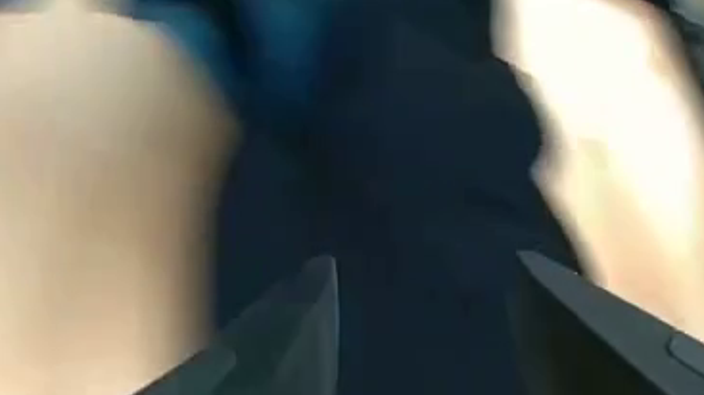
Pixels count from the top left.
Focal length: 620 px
- depth from camera for the spot at x=411, y=177
Measure in centimetres.
= 32.2
- How much greater is the camera distance to the spot at x=580, y=190 than to the spot at x=319, y=382 in centimetres?
= 29.3
- In this picture, how far from the camera is the spot at x=618, y=73 in centimetres?
= 47.3
- What depth would a depth sensor at the camera report for the spot at x=658, y=298 in centimetres?
= 36.1
- Depth to the spot at x=181, y=200, please. Measure in centimetres.
= 27.1
- What's the depth of the spot at x=359, y=27 in this frame in centimetres?
= 35.8
- If you stretched a string from the spot at x=181, y=200 straight to the spot at x=618, y=73, how long would it be in centimetres?
= 35.8
